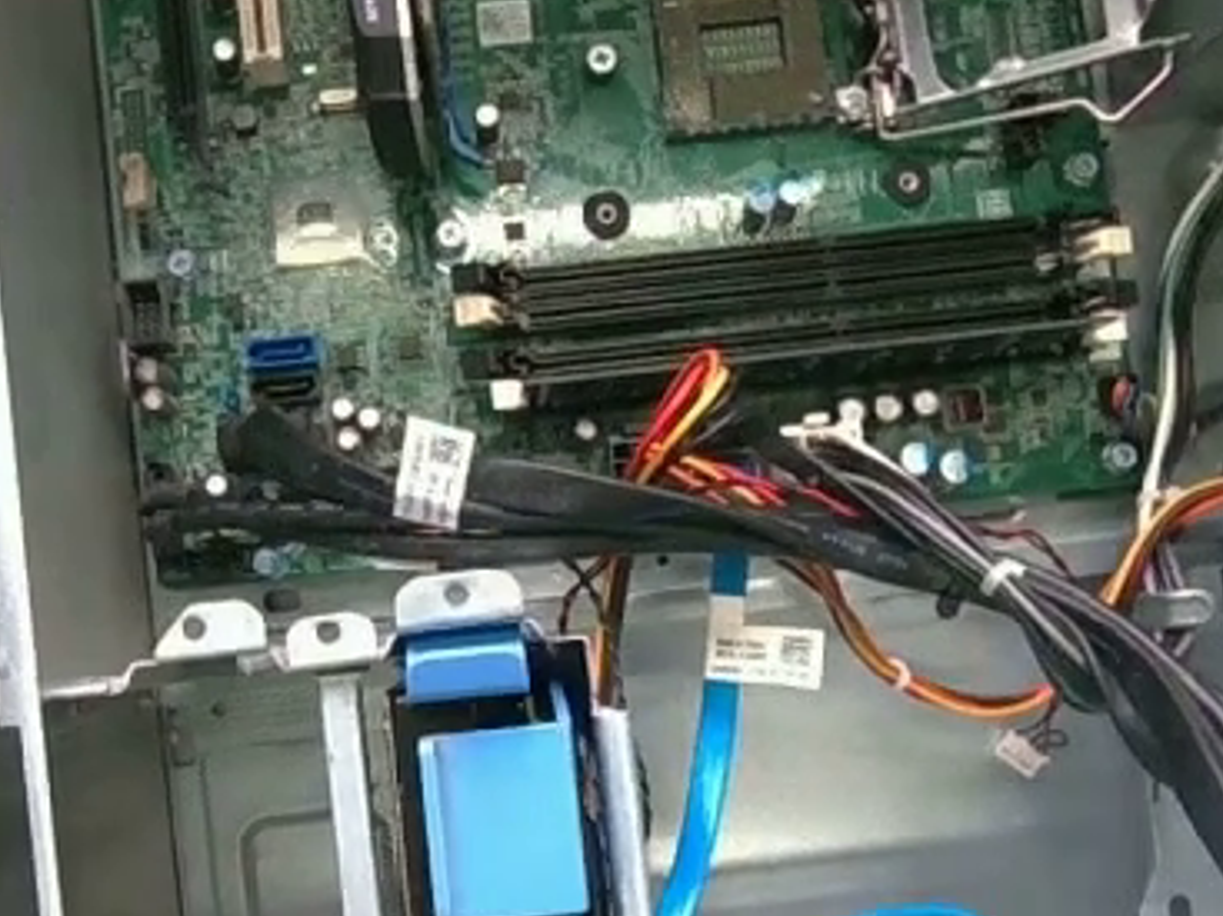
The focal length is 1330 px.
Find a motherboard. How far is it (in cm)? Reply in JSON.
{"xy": [498, 104], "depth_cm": 32.6}
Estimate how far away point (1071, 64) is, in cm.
30.4
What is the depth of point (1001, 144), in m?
0.326
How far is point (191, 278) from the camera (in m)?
0.323
